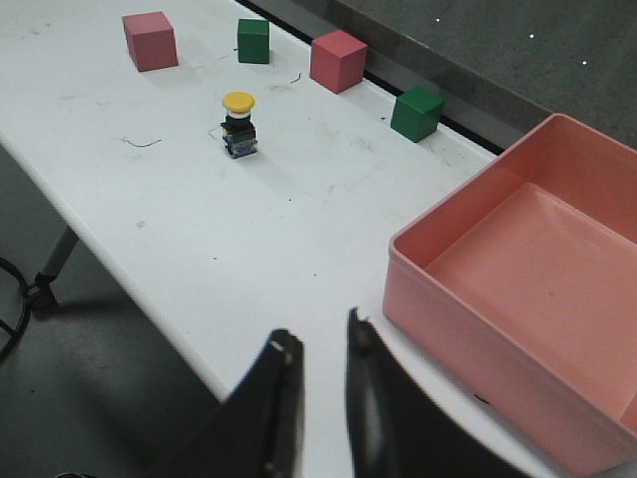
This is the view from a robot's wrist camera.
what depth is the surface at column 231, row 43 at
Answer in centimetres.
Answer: 81.2cm
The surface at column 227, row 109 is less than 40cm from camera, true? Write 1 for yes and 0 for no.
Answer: 0
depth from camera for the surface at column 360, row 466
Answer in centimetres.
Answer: 9.5cm
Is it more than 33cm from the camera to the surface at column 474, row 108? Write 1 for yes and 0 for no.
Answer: 1
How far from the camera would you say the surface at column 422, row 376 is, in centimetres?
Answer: 46.4cm
